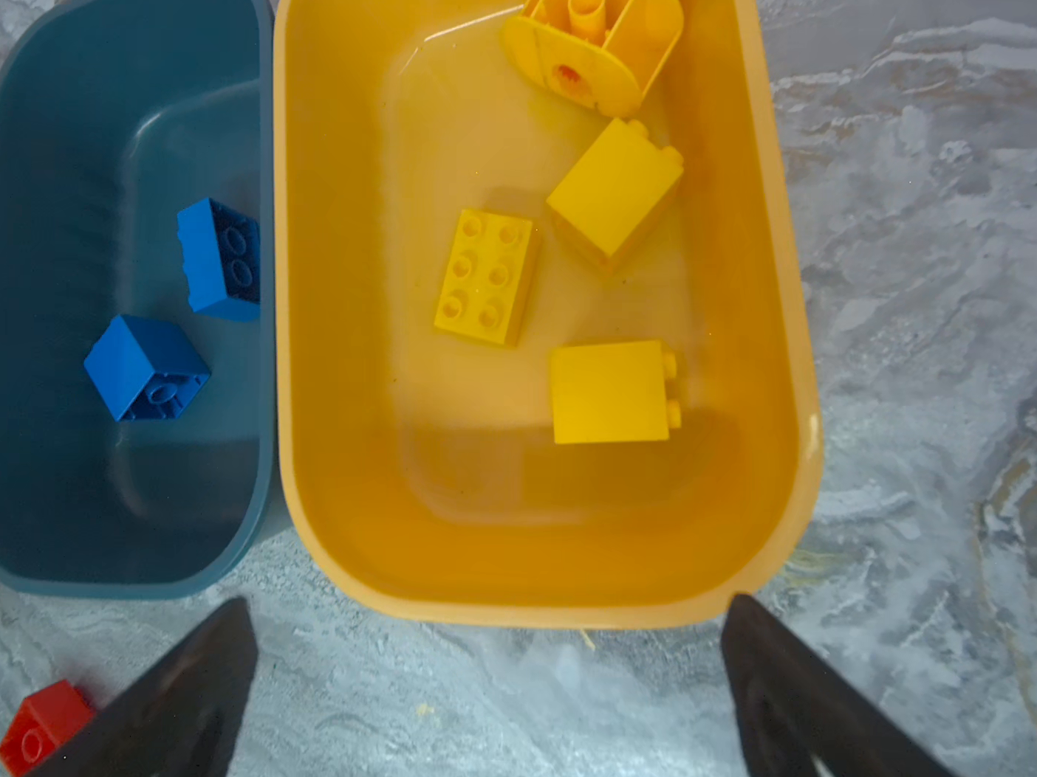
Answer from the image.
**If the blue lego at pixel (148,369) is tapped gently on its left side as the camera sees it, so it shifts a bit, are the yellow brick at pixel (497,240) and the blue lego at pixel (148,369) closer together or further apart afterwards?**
closer together

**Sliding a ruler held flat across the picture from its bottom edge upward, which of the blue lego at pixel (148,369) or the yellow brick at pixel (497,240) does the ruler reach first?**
the blue lego

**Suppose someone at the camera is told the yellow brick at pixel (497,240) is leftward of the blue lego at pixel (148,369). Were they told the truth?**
no

